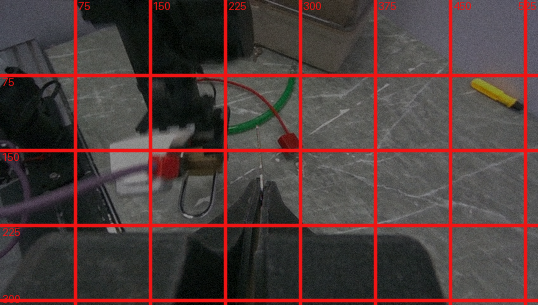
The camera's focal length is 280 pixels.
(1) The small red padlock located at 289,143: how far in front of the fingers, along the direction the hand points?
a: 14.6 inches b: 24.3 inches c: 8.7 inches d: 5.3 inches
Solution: c
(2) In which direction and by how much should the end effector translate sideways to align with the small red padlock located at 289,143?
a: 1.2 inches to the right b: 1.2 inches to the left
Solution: a
